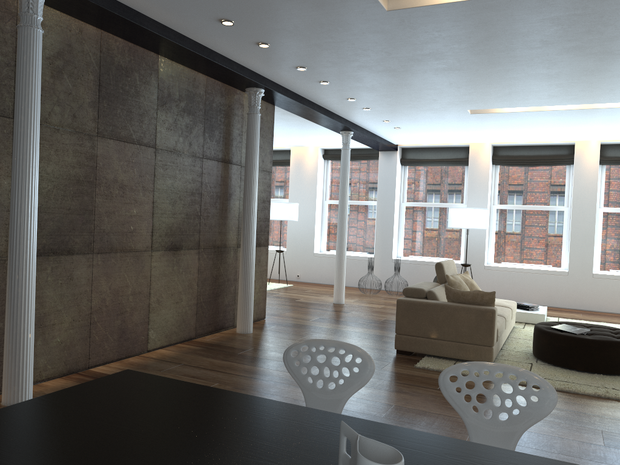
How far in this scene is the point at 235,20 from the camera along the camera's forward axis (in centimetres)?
445

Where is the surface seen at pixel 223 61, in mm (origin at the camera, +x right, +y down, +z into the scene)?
(-879, -1731, 5434)

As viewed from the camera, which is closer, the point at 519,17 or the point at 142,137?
the point at 519,17

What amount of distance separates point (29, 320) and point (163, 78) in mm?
2672

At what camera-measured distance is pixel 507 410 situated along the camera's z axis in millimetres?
2013

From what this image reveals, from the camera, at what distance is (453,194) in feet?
35.9

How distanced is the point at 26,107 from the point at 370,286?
27.9 ft

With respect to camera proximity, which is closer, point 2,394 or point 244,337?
point 2,394

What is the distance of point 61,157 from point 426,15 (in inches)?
121

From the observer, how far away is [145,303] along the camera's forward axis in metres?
5.20

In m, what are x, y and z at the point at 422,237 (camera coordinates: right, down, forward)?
(2.34, 0.11, 11.16)

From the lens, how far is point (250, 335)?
6.29 m

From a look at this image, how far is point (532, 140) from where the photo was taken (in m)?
9.66

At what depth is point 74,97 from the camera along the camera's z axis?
435cm

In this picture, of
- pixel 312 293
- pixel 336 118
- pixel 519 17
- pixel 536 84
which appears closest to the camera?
pixel 519 17

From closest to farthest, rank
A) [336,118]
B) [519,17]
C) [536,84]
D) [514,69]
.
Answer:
[519,17] → [514,69] → [536,84] → [336,118]

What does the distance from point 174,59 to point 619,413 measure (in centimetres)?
497

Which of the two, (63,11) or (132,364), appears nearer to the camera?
(63,11)

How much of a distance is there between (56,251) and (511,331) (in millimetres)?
5642

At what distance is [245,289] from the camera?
634 centimetres

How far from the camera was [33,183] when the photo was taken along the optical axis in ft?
12.2

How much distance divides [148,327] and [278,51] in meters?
2.98

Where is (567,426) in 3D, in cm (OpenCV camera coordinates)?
(182, 137, 378)
